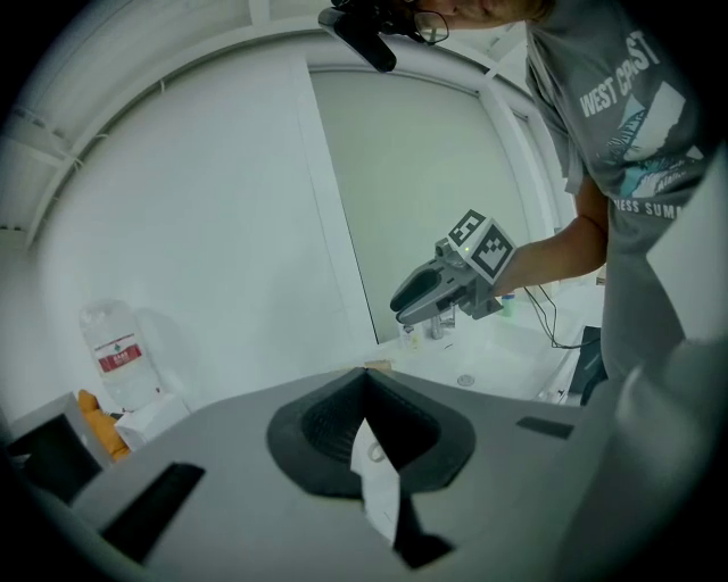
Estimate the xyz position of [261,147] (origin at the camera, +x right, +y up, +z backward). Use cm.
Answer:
(-41.5, 57.2, -51.2)

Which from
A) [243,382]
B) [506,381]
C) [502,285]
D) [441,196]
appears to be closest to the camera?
[502,285]

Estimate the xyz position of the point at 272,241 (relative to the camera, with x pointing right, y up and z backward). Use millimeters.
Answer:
(-334, 173, -572)

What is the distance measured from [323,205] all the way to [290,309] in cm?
41.1

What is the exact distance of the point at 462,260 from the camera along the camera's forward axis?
0.712 feet

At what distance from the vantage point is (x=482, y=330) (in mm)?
662

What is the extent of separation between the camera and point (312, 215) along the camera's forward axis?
59.0cm

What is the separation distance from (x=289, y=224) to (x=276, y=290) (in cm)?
24.7

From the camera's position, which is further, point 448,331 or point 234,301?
point 448,331

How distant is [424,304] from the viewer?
9.55 inches

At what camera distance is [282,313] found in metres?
0.61

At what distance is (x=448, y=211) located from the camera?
890 millimetres

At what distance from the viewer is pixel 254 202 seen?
0.54 meters

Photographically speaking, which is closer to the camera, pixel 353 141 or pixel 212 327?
pixel 212 327

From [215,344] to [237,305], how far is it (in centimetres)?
20.9

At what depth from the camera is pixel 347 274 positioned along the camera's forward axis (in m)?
0.64

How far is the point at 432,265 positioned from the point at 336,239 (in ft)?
1.42
